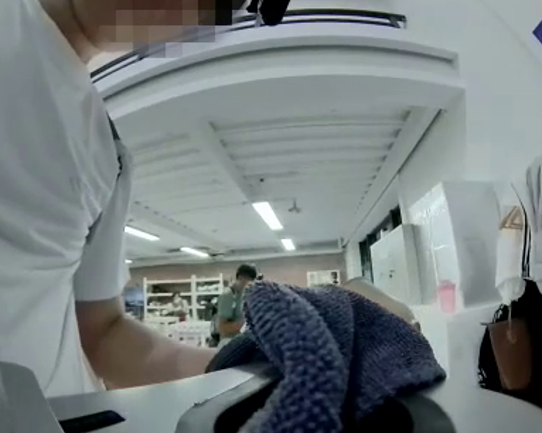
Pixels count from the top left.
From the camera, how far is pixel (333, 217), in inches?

Depth: 167.2 inches.

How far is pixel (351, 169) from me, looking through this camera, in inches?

Its depth is about 103.9 inches.

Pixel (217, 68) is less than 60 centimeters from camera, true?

no

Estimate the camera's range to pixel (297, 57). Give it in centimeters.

Maybe 125.0 centimeters.

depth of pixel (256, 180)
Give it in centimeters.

Looks like 295.8 centimeters.

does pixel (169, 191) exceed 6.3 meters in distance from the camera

no

